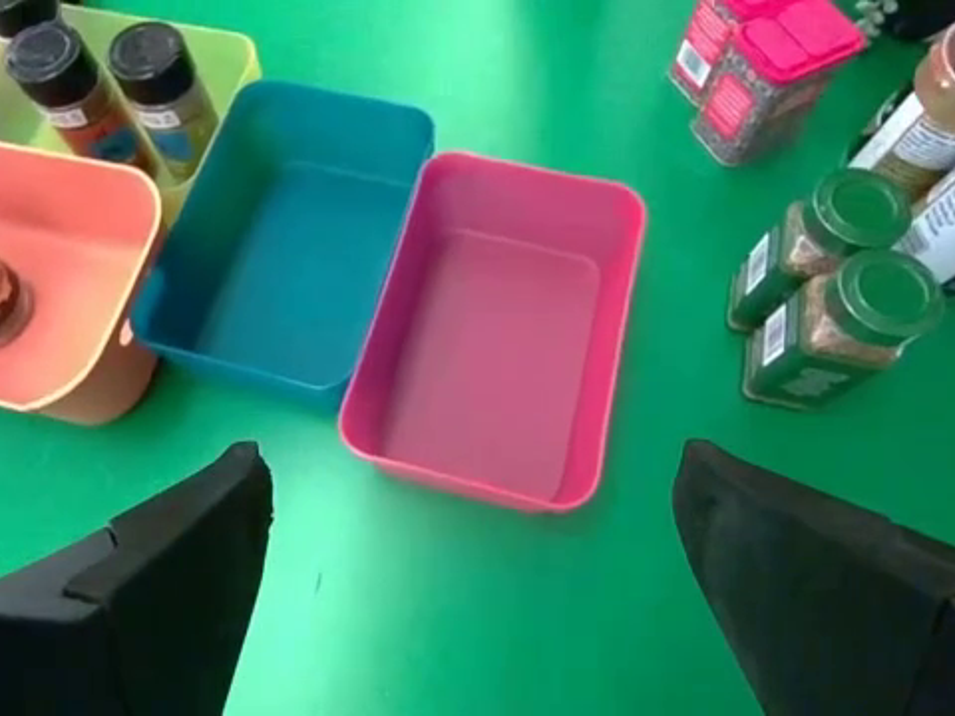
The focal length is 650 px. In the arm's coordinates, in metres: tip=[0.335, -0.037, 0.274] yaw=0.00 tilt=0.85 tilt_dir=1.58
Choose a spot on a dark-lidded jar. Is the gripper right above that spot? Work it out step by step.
Dark-lidded jar: at (850, 219)
Where the gripper would land: (436, 640)
Offset right in the picture ≈ 0.193 m
Offset up in the picture ≈ 0.168 m
Picture right, in the arm's axes = (cos(yaw), sin(yaw)) = (cos(0.00), sin(0.00)) = (1.000, 0.000)
Picture up, in the arm's axes = (-sin(yaw), cos(yaw)) = (0.000, 1.000)
Move = offset right · picture right + offset up · picture up = 0.193 · (1.000, 0.000) + 0.168 · (0.000, 1.000) = (0.193, 0.168) m
Target = tip + move = (0.335, -0.037) + (0.193, 0.168) = (0.528, 0.131) m
Length of the move = √(0.193² + 0.168²) = 0.256 m
Lined up (within 0.02 m)? 0.256 ≥ 0.02, so no
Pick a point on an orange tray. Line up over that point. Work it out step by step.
Orange tray: at (62, 211)
Where the gripper would land: (436, 640)
Offset right in the picture ≈ -0.238 m
Offset up in the picture ≈ 0.250 m
Picture right, in the arm's axes = (cos(yaw), sin(yaw)) = (cos(0.00), sin(0.00)) = (1.000, 0.000)
Picture up, in the arm's axes = (-sin(yaw), cos(yaw)) = (0.000, 1.000)
Move = offset right · picture right + offset up · picture up = -0.238 · (1.000, 0.000) + 0.250 · (0.000, 1.000) = (-0.238, 0.250) m
Target = tip + move = (0.335, -0.037) + (-0.238, 0.250) = (0.097, 0.213) m
Length of the move = √((-0.238)² + 0.250²) = 0.345 m
Lined up already (within 0.02 m)? 0.345 ≥ 0.02, so no
